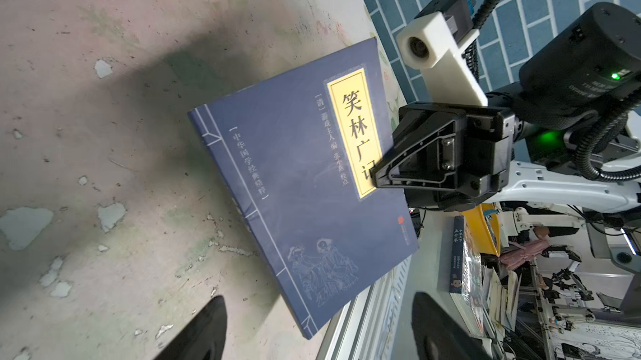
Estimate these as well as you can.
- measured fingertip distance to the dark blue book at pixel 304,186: 3.3 in
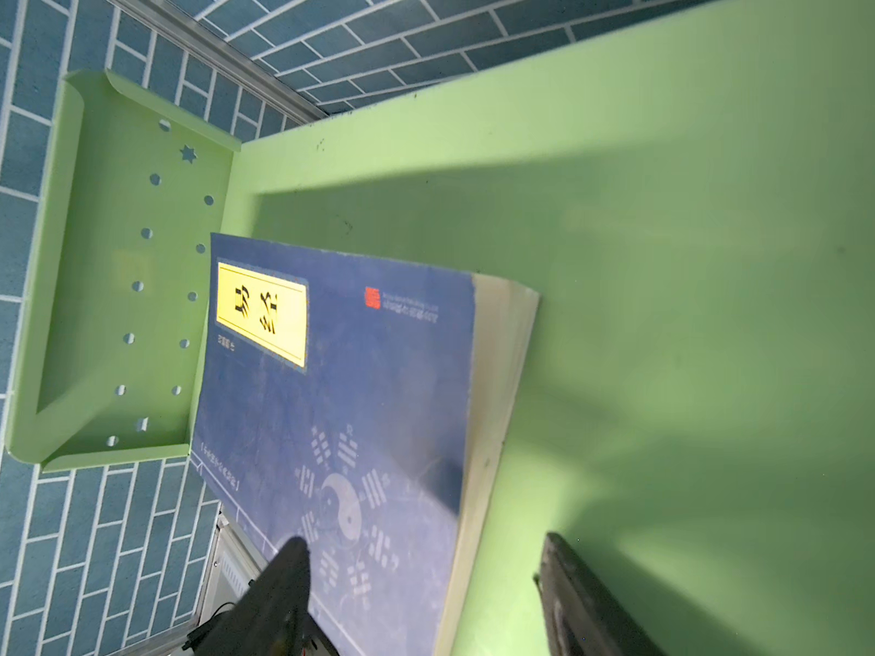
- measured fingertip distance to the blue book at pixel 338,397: 2.1 in
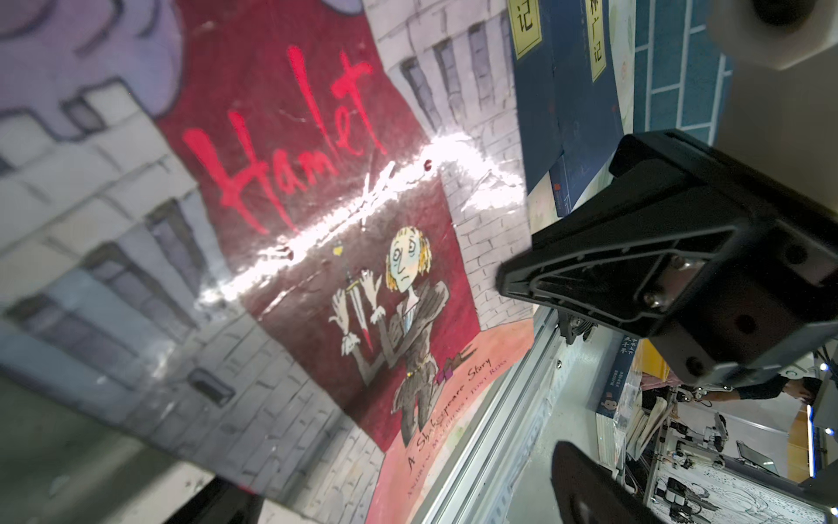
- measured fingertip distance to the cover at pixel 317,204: 3.0 in
